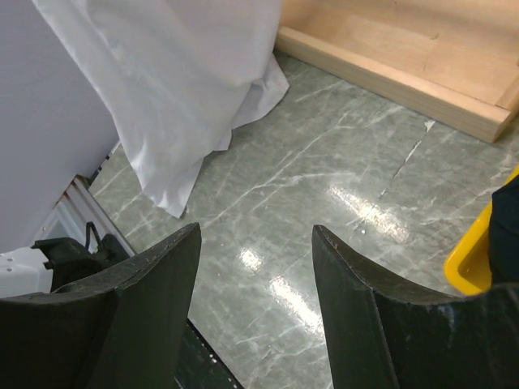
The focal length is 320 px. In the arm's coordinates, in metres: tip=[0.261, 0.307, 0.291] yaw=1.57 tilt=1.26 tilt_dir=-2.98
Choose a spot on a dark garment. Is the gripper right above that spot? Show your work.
Dark garment: pixel (503, 228)
Going straight down, the gripper lands at: (367, 278)
Offset right in the image ≈ 0.134 m
Offset up in the image ≈ 0.031 m
Image right, in the arm's axes = (cos(yaw), sin(yaw)) = (cos(1.57), sin(1.57)) = (0.001, 1.000)
Image up, in the arm's axes = (-sin(yaw), cos(yaw)) = (-1.000, 0.001)
Move = offset right × image right + offset up × image up = 0.134 × (0.001, 1.000) + 0.031 × (-1.000, 0.001) = (-0.031, 0.134) m
Goal = tip + move = (0.261, 0.307) + (-0.031, 0.134) = (0.230, 0.441) m
Distance to move = √((-0.031)² + 0.134²) = 0.138 m
Lined up (within 0.02 m)? 0.138 ≥ 0.02, so no
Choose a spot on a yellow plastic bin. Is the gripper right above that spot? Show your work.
Yellow plastic bin: pixel (465, 267)
Going straight down, the gripper lands at: (367, 278)
Offset right in the image ≈ 0.102 m
Offset up in the image ≈ 0.004 m
Image right, in the arm's axes = (cos(yaw), sin(yaw)) = (cos(1.57), sin(1.57)) = (0.001, 1.000)
Image up, in the arm's axes = (-sin(yaw), cos(yaw)) = (-1.000, 0.001)
Move = offset right × image right + offset up × image up = 0.102 × (0.001, 1.000) + 0.004 × (-1.000, 0.001) = (-0.004, 0.102) m
Goal = tip + move = (0.261, 0.307) + (-0.004, 0.102) = (0.257, 0.409) m
Distance to move = √((-0.004)² + 0.102²) = 0.102 m
Lined up (within 0.02 m)? 0.102 ≥ 0.02, so no
